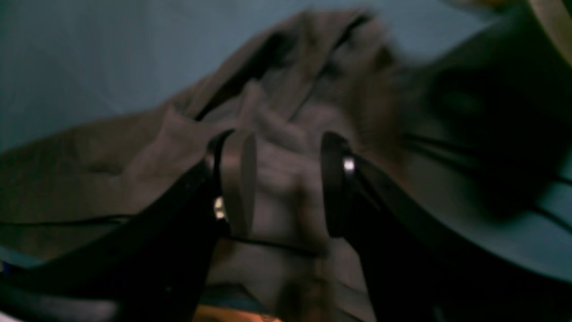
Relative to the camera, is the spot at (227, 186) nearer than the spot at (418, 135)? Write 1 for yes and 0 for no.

1

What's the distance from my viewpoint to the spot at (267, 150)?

Around 6.7 inches.

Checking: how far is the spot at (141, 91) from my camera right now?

Around 9.9 inches.

